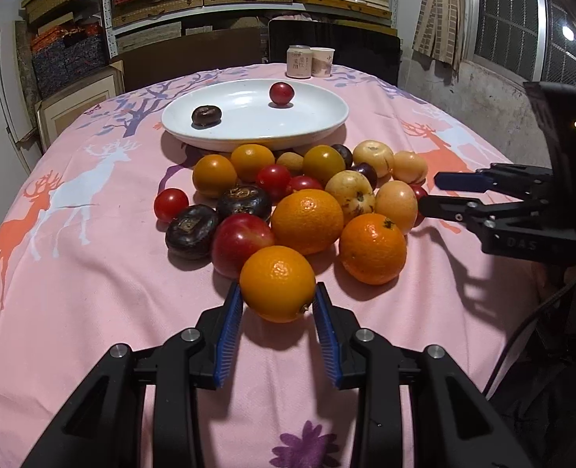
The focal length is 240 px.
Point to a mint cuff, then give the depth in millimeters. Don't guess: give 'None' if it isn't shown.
None
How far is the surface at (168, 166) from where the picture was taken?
roughly 239 mm
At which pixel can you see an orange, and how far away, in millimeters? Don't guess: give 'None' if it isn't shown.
(277, 283), 101 mm
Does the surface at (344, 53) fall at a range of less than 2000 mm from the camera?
yes
